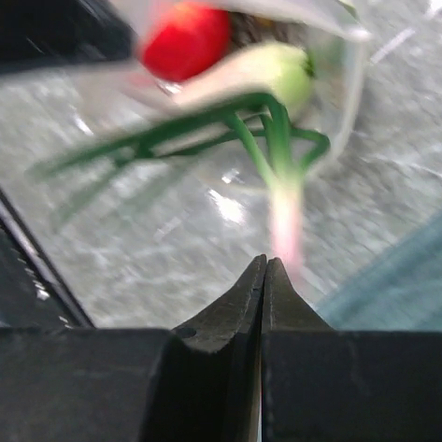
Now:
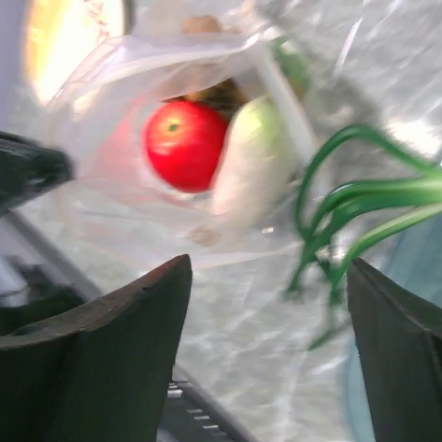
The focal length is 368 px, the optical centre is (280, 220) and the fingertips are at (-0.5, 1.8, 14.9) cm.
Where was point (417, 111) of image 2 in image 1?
[416, 145]
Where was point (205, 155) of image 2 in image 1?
[194, 52]
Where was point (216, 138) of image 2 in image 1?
[217, 48]
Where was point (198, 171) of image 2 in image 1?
[178, 61]
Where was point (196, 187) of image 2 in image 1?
[165, 74]
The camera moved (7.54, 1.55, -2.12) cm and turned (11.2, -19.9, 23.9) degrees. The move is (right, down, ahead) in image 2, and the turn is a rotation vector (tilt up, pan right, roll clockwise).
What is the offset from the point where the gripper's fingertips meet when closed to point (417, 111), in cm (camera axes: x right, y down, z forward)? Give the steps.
Same point in image 1: (416, 145)
Lens distortion: small
With the camera's turn undone = (416, 145) rotated by (-11.2, 19.9, -23.9) degrees = (539, 124)
Disparity in x = 539 - 417 = 122 px
Pixels from centre = 539 - 280 = 259 px
Depth = (focal length * move right - pixels from centre * move ahead) / disparity = (368 * 7.54 - 259 * (-2.12)) / 122 = (2774.72 - (-549.08)) / 122 = 3323.8 / 122 = 27.2 cm
Right of the camera = (x - centre x) * depth / focal length = (417 - 280) * 27.2 / 368 = 10.1 cm
Down from the camera = (y - centre y) * depth / focal length = (111 - 220) * 27.2 / 368 = -8.1 cm
From the fingertips = (right, down, depth) - fingertips = (10.1, -8.1, 27.2) - (-0.5, 1.8, 14.9) = (10.6, -9.9, 12.3) cm
Between the fingers? no
